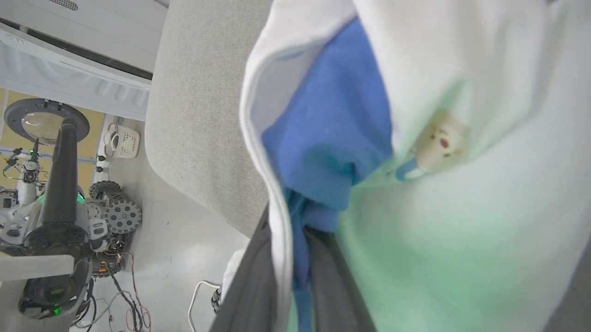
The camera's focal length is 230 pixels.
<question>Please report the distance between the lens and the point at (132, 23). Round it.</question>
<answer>It's about 101 centimetres away.</answer>
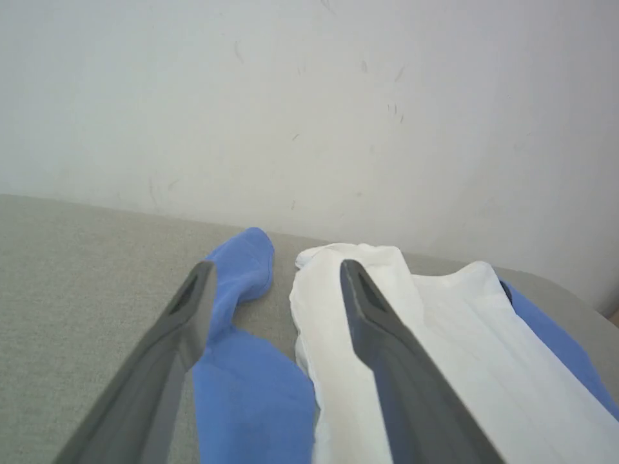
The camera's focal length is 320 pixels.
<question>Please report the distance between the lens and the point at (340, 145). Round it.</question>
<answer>It's about 58 centimetres away.</answer>
